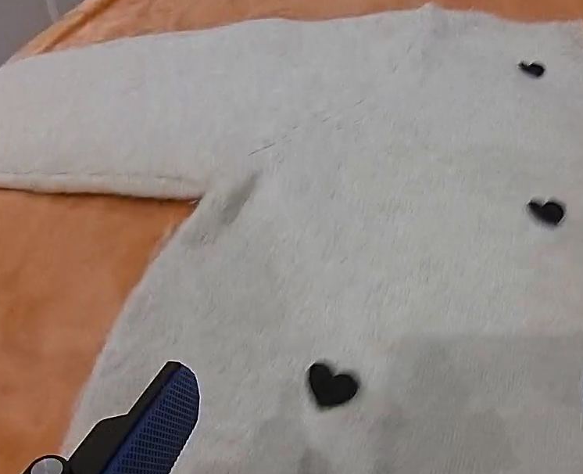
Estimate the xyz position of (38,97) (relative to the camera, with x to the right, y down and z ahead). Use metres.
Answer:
(-0.194, -0.100, 0.316)

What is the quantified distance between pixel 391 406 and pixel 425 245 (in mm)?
74

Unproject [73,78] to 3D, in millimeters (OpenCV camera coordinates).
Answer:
(-169, -115, 325)

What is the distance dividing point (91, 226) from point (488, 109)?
0.232 metres

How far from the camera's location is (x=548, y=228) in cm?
20.2

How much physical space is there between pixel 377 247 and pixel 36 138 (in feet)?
0.774

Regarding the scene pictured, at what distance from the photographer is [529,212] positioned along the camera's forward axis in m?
0.209

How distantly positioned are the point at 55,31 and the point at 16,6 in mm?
734

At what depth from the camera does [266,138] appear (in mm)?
254

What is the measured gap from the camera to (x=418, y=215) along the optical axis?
0.214m

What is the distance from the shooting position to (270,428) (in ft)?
0.533

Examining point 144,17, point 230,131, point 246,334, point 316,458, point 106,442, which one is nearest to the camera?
point 106,442

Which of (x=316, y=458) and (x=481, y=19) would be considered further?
(x=481, y=19)

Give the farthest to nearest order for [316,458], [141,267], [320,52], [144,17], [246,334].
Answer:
[144,17], [320,52], [141,267], [246,334], [316,458]

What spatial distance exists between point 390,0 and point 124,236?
296 mm

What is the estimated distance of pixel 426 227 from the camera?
0.686 feet

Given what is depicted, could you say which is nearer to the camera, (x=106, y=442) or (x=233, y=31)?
(x=106, y=442)

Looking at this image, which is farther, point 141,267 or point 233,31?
point 233,31

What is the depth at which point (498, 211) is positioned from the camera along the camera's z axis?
211 millimetres

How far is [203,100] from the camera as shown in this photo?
0.928 feet

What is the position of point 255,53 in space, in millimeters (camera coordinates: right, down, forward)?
(-28, -123, 311)

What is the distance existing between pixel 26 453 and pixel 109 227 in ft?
0.400

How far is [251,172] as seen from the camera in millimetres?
238
